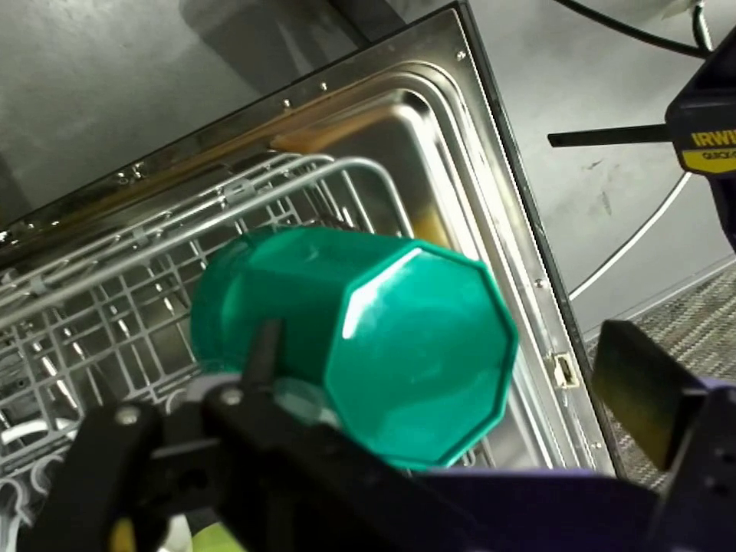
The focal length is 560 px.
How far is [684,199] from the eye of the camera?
3.898 ft

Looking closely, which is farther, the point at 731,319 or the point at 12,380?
the point at 731,319

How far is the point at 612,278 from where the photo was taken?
1.187 meters

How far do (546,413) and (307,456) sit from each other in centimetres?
42.1

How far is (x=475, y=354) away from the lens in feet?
0.529

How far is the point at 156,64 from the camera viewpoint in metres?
0.852

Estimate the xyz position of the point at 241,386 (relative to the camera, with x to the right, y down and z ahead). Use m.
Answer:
(-0.026, 0.023, 0.114)

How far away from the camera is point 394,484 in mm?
83

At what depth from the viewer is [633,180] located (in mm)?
1149

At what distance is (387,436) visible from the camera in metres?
0.150

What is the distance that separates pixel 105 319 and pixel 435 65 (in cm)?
28.5

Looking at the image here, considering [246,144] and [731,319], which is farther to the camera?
[731,319]

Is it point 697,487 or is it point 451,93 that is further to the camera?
point 451,93

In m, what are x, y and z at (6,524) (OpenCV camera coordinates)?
(-0.144, 0.099, 0.218)

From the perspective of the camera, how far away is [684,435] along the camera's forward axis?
12.7 cm

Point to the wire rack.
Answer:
[142, 236]

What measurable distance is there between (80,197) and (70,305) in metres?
0.382

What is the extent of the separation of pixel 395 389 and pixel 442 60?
31.2 cm
